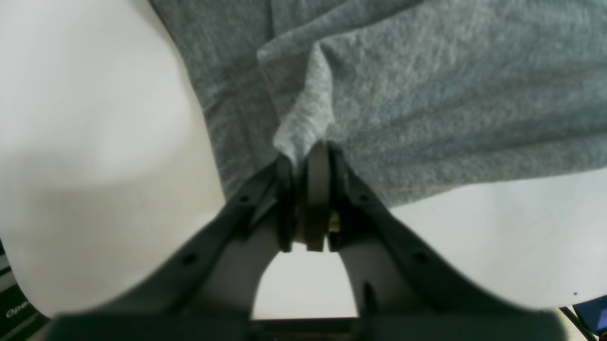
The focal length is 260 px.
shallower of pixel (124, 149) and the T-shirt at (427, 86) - the T-shirt at (427, 86)
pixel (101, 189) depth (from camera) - 21.0 centimeters
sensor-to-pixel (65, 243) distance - 23.4 centimeters
